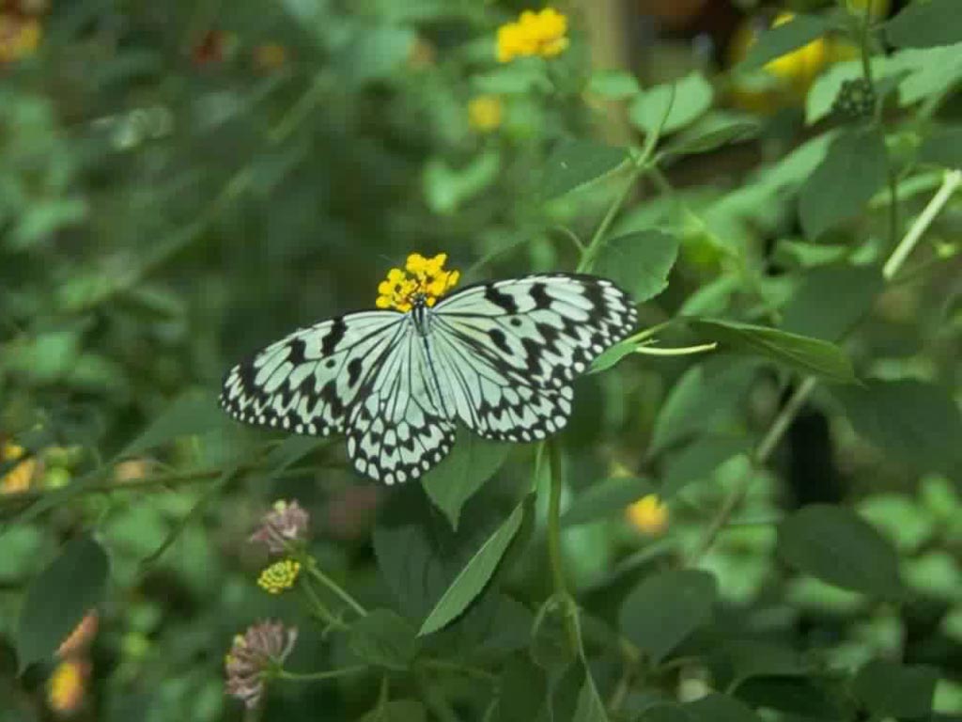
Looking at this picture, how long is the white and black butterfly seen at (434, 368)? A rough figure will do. 11 cm
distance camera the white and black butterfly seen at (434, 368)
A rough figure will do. 63 cm
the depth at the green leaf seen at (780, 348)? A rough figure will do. 59 cm
